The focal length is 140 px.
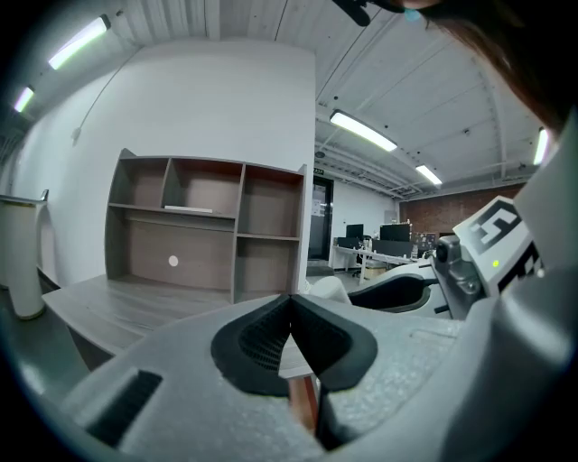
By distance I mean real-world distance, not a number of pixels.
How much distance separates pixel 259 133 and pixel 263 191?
33.2 centimetres

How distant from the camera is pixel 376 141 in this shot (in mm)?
1604

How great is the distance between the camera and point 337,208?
147.53 inches

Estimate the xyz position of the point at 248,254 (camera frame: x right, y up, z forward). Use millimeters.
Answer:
(-186, -119, 603)

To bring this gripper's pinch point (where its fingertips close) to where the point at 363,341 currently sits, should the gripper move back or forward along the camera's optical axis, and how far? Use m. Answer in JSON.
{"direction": "back", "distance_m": 0.067}

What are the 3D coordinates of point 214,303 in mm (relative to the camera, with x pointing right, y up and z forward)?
(-282, -281, 438)

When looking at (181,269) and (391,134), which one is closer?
(181,269)

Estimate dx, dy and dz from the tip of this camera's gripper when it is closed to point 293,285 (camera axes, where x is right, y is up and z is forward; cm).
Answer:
(0.7, -19.1, 45.1)

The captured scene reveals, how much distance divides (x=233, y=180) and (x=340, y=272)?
3.852 metres

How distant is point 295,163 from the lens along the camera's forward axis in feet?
2.230

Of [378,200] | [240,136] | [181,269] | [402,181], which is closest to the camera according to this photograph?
[181,269]

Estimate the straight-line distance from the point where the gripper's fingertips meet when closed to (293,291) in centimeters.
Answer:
48.1

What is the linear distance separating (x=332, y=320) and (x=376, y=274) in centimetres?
304.9

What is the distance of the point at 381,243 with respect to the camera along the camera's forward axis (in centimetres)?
219.3

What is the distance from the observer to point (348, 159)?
8.951ft

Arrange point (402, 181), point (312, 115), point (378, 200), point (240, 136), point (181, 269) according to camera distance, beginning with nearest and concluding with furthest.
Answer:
point (181, 269) → point (240, 136) → point (312, 115) → point (402, 181) → point (378, 200)

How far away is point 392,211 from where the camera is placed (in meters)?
4.358

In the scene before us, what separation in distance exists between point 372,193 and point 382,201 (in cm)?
55.4

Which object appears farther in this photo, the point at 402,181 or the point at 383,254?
the point at 402,181

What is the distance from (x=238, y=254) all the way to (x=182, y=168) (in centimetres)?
46.5

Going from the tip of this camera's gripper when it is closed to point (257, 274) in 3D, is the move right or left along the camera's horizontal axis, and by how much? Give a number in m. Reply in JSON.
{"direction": "left", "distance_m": 0.157}

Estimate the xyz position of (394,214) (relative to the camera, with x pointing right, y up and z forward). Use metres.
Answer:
(3.932, 0.556, 4.382)

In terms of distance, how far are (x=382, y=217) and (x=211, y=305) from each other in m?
5.209

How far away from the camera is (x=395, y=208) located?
173.22 inches

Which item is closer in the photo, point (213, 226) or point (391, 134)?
point (213, 226)

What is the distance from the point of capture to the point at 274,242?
0.636m

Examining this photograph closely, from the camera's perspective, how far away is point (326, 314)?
70mm
